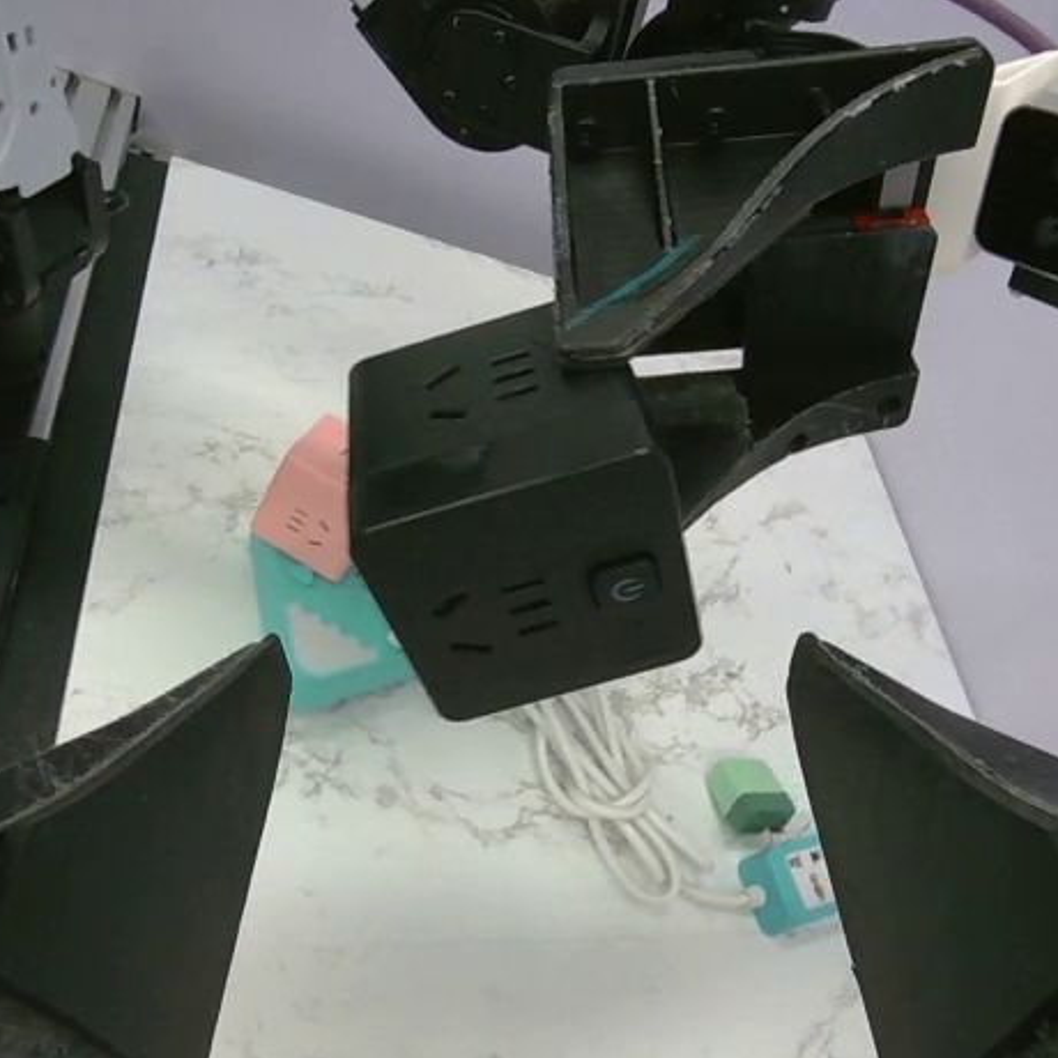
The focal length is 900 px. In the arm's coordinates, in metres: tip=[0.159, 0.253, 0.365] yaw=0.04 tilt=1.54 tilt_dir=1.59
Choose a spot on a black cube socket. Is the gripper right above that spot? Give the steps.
Black cube socket: pixel (514, 507)
Spot straight below the gripper: (167, 1039)
Error right in the image ≈ -0.009 m, after correcting for the viewing angle (in raw pixels, the point is right of the landing spot)
Error up in the image ≈ 0.025 m
Image right, in the arm's axes = (cos(yaw), sin(yaw)) = (cos(0.04), sin(0.04)) = (0.999, 0.040)
Image up, in the arm's axes = (-sin(yaw), cos(yaw)) = (-0.040, 0.999)
Move = error right × image right + error up × image up = -0.009 × (0.999, 0.040) + 0.025 × (-0.040, 0.999) = (-0.010, 0.025) m
Target = tip + move = (0.159, 0.253) + (-0.010, 0.025) = (0.149, 0.278) m
Distance to move = √((-0.010)² + 0.025²) = 0.027 m
Lined up (within 0.02 m)? 0.027 ≥ 0.02, so no
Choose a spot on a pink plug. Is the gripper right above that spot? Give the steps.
Pink plug: pixel (304, 507)
Spot straight below the gripper: (167, 1039)
Error right in the image ≈ -0.001 m
Error up in the image ≈ 0.246 m
Image right, in the arm's axes = (cos(yaw), sin(yaw)) = (cos(0.04), sin(0.04)) = (0.999, 0.040)
Image up, in the arm's axes = (-sin(yaw), cos(yaw)) = (-0.040, 0.999)
Move = error right × image right + error up × image up = -0.001 × (0.999, 0.040) + 0.246 × (-0.040, 0.999) = (-0.011, 0.246) m
Target = tip + move = (0.159, 0.253) + (-0.011, 0.246) = (0.148, 0.499) m
Distance to move = √((-0.011)² + 0.246²) = 0.246 m
Lined up (within 0.02 m)? 0.246 ≥ 0.02, so no
